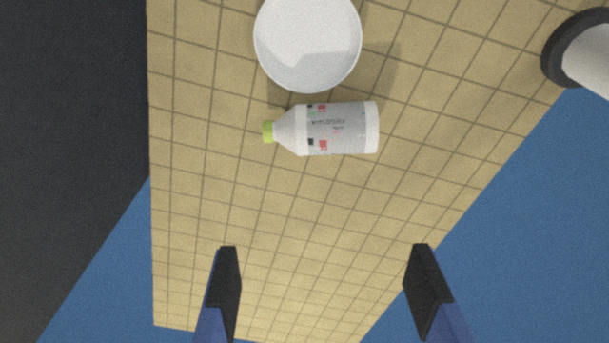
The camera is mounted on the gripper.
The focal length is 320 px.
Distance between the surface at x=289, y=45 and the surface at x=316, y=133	11 cm
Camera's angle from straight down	37 deg
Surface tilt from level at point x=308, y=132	23 deg
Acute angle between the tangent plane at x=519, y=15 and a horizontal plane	0 deg
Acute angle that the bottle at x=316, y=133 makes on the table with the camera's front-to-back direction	84 deg
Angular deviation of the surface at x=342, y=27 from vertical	90 deg
